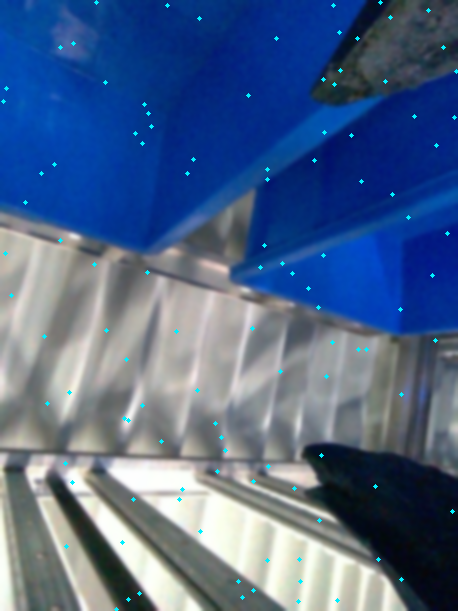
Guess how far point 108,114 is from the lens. 419 mm.
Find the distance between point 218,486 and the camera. 1020 mm.
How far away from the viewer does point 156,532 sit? 547 mm.
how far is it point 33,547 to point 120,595 130 mm.
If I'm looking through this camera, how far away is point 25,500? 610 mm.
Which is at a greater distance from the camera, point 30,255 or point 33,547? Point 30,255.
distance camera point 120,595 390 mm.
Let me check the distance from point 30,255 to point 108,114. 608 mm.
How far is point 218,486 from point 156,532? 504 mm.
